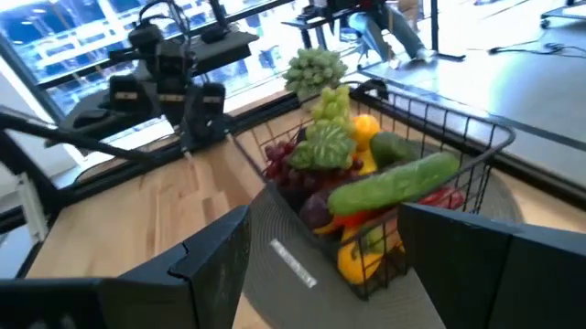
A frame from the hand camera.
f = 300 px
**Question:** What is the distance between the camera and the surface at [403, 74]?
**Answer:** approx. 320.9 centimeters

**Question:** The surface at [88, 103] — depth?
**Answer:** approx. 111.2 centimeters

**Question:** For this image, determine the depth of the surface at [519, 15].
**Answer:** approx. 368.1 centimeters

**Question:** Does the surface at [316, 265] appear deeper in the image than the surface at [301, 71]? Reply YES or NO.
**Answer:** NO

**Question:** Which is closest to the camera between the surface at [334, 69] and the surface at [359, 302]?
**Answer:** the surface at [359, 302]

